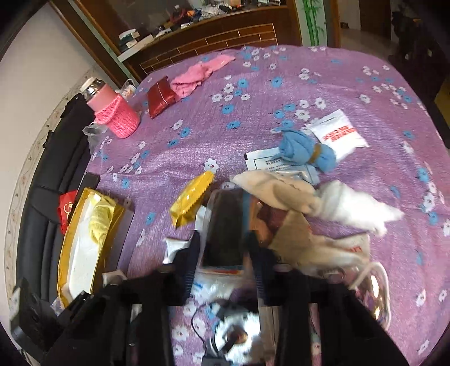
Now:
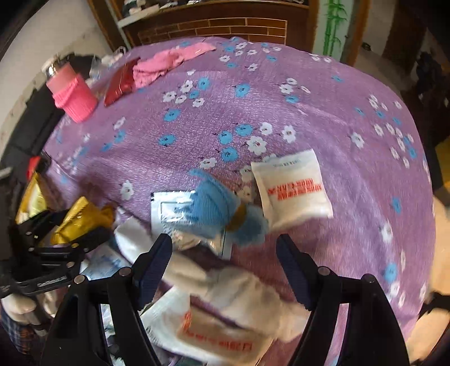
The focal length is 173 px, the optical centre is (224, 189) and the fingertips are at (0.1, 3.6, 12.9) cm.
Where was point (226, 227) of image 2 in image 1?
[309, 163]
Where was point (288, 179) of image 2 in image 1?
[333, 128]
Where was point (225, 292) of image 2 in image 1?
[332, 193]
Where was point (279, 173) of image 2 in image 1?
[326, 126]
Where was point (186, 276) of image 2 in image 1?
[303, 192]
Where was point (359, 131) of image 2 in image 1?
[364, 92]
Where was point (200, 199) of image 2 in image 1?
[291, 144]
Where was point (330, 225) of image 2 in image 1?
[370, 152]
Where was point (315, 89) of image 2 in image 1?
[324, 72]
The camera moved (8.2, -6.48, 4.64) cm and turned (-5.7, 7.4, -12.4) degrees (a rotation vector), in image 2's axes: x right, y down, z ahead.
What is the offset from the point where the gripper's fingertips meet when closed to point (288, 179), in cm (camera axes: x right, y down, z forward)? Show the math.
In image 1: (333, 128)
Lens distortion: too large to triangulate
Estimated depth ≈ 16.8 cm
Right of the camera ≈ 6.6 cm
Down from the camera ≈ -1.0 cm
From the fingertips = (right, down, depth) − fingertips = (6.6, -1.0, 16.8) − (0.1, 3.6, 12.9) = (6.5, -4.6, 3.9) cm
Between the fingers? no
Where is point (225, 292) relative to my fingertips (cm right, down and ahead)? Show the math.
In image 1: (332, 193)
Lens distortion: too large to triangulate
Estimated depth ≈ 10.9 cm
Right of the camera ≈ 0.1 cm
Down from the camera ≈ 7.5 cm
From the fingertips = (right, down, depth) − fingertips = (0.1, 7.5, 10.9) − (0.1, 3.6, 12.9) = (0.0, 3.9, -2.0) cm
Between the fingers? no
